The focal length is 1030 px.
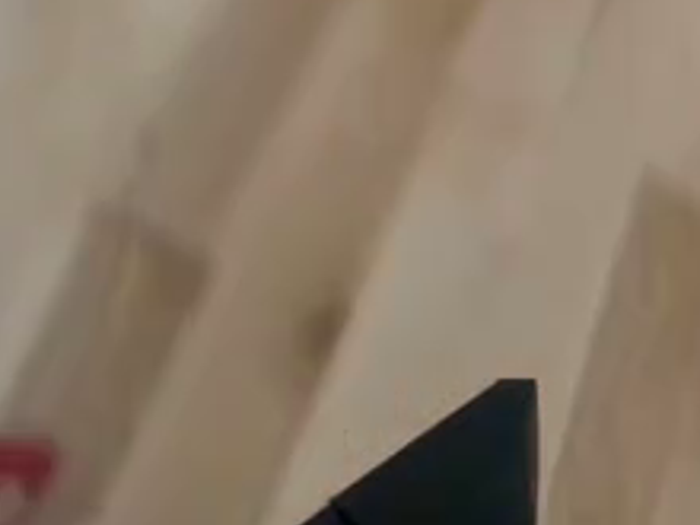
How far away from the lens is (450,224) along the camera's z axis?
0.37 meters

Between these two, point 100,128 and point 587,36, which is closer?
point 100,128

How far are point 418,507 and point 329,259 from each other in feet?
0.89

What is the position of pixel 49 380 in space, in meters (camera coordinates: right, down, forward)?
(-0.078, 0.032, 0.307)

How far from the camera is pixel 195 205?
1.101 ft

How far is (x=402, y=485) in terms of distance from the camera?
0.265 feet

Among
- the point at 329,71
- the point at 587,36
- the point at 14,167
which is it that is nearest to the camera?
the point at 14,167

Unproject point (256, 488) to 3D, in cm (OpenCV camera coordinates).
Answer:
(-2.6, 6.7, 32.0)

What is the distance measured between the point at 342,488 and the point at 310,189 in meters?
0.10

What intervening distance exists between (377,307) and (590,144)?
117 millimetres

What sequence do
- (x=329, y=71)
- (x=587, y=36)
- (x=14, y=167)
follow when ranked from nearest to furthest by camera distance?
(x=14, y=167) < (x=329, y=71) < (x=587, y=36)

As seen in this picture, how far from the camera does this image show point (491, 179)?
0.38 m

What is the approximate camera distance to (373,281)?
351 mm

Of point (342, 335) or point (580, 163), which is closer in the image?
point (342, 335)

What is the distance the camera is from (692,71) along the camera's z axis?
433 millimetres

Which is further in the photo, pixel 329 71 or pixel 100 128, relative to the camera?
pixel 329 71

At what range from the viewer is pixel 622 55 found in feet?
1.37

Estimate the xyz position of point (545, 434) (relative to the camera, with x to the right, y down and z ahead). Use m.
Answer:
(0.069, 0.061, 0.362)

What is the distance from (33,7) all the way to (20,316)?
0.302ft

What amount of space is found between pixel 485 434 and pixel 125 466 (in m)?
0.23

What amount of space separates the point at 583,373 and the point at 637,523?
59 mm

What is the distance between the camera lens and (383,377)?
0.34 meters

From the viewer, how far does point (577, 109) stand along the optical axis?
402 mm
